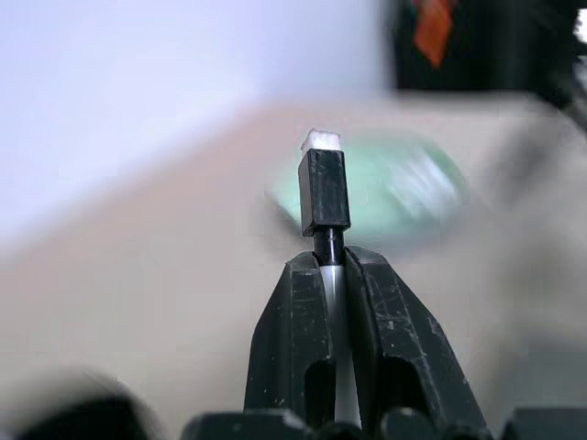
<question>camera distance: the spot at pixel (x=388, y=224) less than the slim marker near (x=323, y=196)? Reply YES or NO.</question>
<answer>NO</answer>
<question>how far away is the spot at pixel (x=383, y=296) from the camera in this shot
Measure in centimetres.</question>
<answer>7.2 cm</answer>
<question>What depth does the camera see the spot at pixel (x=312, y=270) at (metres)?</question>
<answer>0.082 m</answer>
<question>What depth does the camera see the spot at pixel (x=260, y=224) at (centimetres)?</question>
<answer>42.6 cm</answer>
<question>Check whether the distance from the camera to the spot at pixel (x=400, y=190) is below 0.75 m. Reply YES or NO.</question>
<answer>YES</answer>
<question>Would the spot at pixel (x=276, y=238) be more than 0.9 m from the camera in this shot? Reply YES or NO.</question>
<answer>NO</answer>
